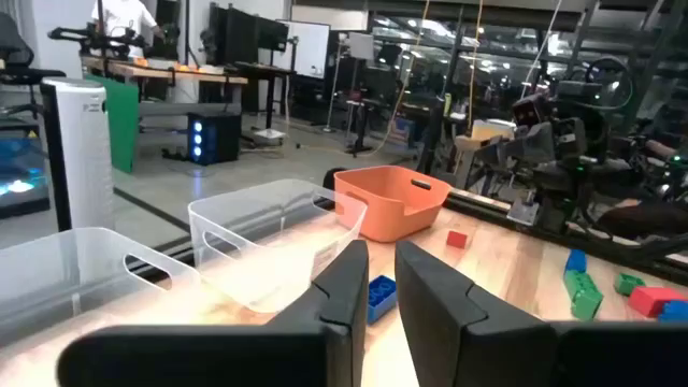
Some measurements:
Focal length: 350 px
* **gap fingertips the blue block at pixel (378,296):** 28.1cm
